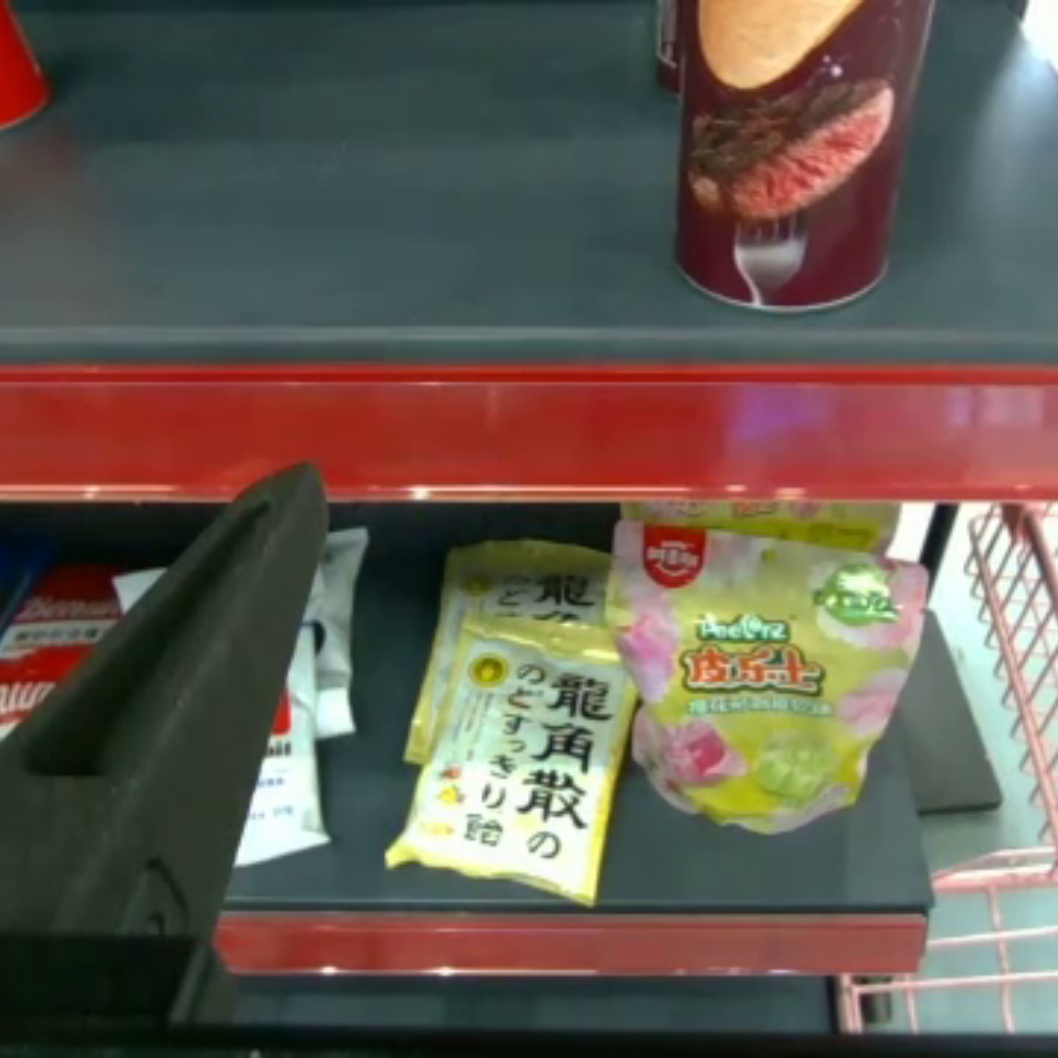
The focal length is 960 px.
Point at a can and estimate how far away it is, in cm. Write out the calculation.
Location: (800, 69)
Edge pixels: (681, 153), (901, 156)
Apparent span = √((901 - 681)² + (156 - 153)²) = 220 px
Physical span ≈ 5.8 cm
Distance from the camera = focal length × physical span / apparent span = 960 × 5.8 / 220 = 25.3 cm
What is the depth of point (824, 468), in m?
0.281
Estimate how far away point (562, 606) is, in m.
0.701
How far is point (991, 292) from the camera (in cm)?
28.5
